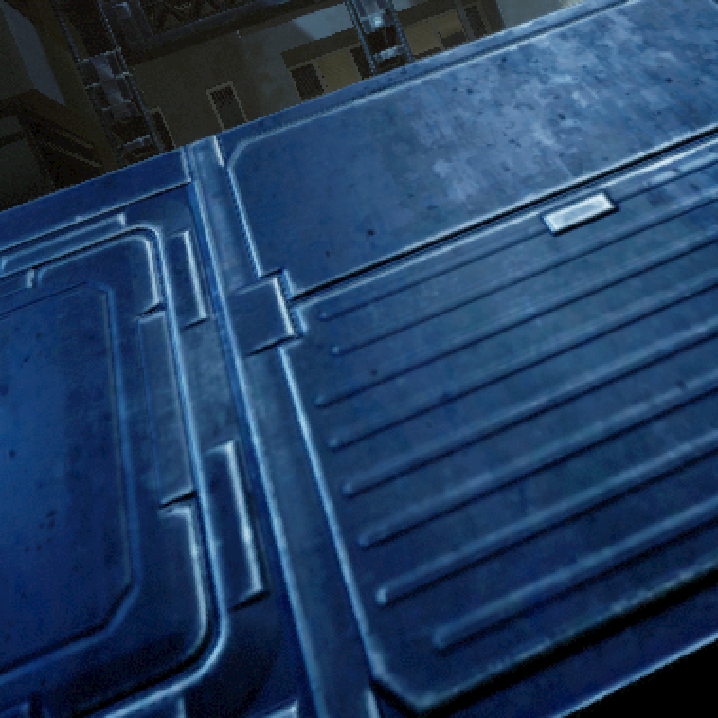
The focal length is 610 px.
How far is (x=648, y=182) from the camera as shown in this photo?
79 cm

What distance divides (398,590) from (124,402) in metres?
0.42

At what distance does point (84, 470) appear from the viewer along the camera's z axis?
786mm

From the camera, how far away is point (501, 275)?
2.54ft

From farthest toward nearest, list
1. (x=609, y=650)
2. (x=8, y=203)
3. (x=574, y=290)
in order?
(x=8, y=203) → (x=574, y=290) → (x=609, y=650)

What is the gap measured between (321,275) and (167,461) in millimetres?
297

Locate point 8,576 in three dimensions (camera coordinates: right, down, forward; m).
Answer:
(-0.37, 0.23, 0.75)

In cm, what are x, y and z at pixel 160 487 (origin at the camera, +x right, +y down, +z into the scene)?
(-22, 14, 75)

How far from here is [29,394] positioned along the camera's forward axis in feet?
2.81

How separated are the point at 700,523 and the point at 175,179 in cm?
88

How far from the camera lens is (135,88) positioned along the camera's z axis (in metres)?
9.94

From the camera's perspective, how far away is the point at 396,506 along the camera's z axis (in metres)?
0.68

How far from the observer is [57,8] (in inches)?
385

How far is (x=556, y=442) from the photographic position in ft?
2.18

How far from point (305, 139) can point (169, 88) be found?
1266cm

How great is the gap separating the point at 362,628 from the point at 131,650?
0.77ft

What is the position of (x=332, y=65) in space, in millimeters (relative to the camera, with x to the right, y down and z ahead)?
(-582, -6534, 12807)

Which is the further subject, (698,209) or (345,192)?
(345,192)

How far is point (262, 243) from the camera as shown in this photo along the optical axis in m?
0.89

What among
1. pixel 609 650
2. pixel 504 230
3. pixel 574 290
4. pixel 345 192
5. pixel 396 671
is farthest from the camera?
pixel 345 192

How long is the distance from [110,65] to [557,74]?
1087 centimetres

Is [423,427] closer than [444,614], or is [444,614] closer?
[444,614]

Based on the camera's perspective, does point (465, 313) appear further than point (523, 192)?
No
